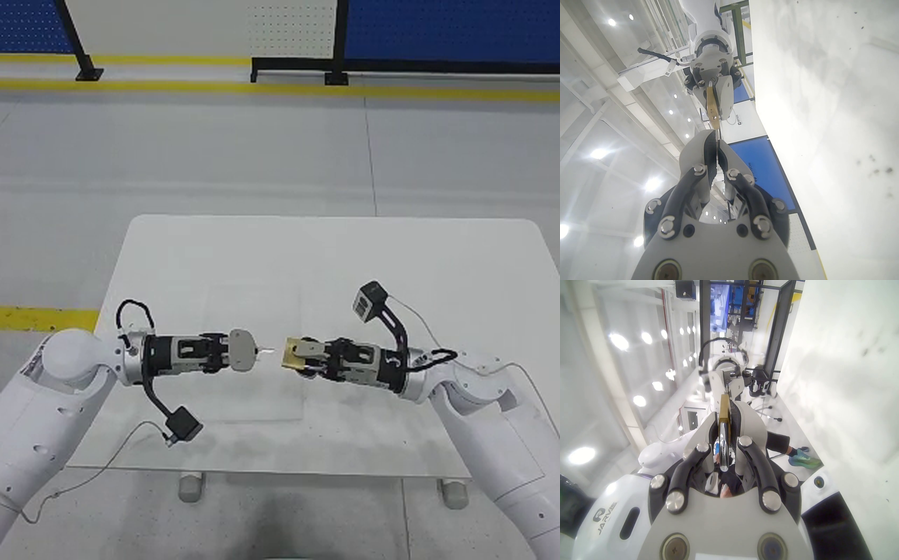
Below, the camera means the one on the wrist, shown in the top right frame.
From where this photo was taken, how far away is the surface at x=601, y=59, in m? 2.51 metres
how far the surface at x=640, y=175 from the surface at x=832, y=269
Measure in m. 3.87 metres
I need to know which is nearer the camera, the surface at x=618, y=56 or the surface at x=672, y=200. The surface at x=672, y=200
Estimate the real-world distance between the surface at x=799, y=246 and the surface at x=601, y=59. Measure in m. 4.89 metres
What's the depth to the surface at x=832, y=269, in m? 0.28 metres
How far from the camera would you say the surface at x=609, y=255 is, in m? 2.21 metres
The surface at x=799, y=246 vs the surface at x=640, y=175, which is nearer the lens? The surface at x=799, y=246
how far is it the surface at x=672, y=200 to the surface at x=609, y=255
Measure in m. 3.78 metres
